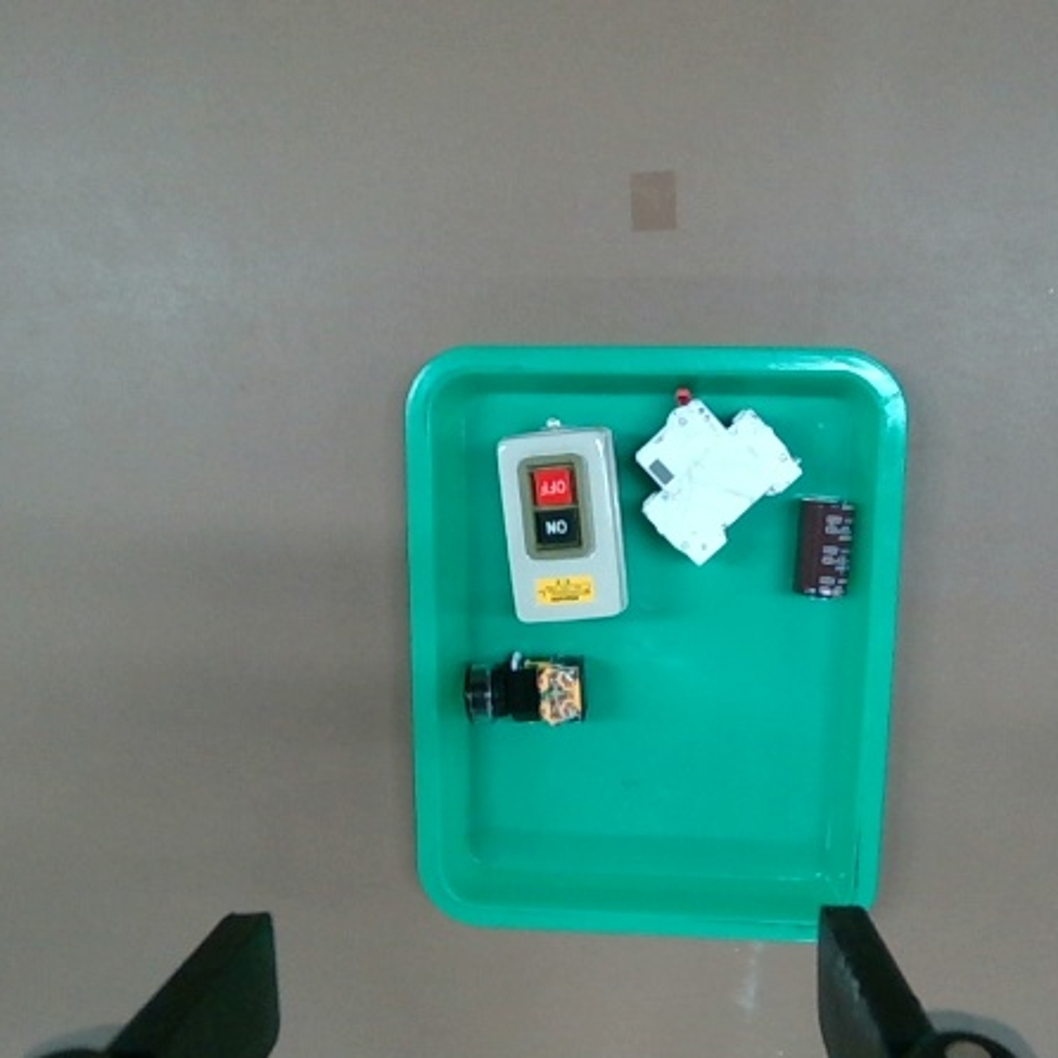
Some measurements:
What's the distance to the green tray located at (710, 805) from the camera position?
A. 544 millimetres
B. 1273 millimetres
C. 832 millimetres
A. 544 millimetres
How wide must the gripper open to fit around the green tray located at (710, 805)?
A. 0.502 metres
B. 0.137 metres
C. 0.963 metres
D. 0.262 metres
D. 0.262 metres
